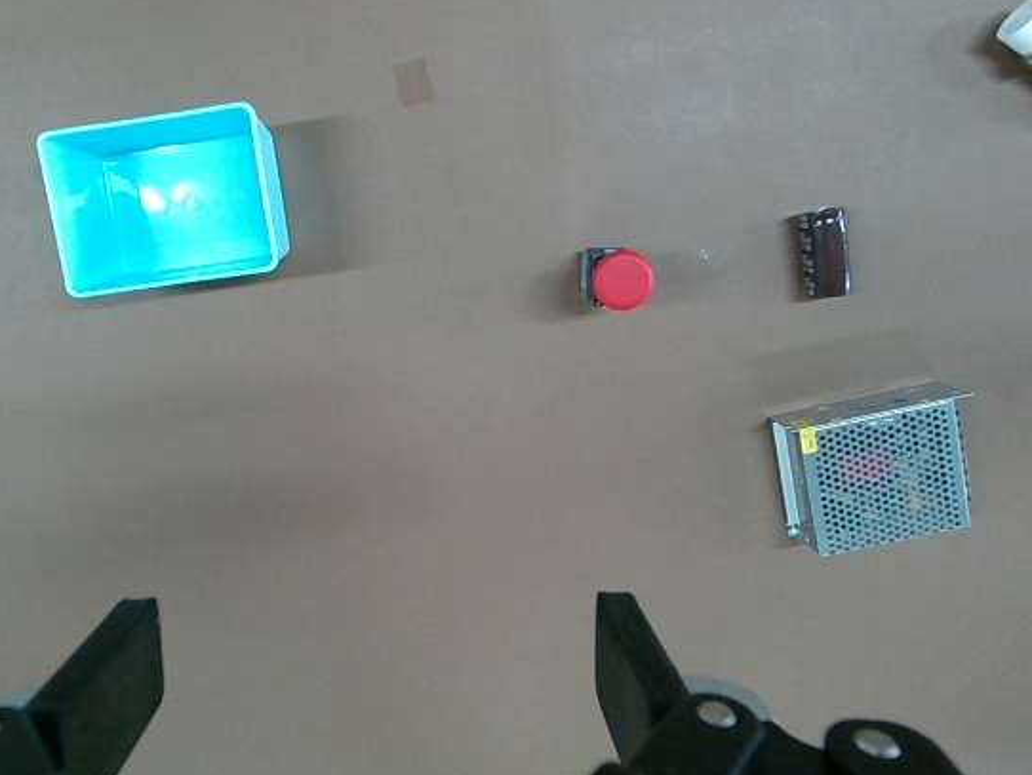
> Hey, how wide's the red cap?
A. 1.7cm
B. 3.8cm
C. 0.8cm
B
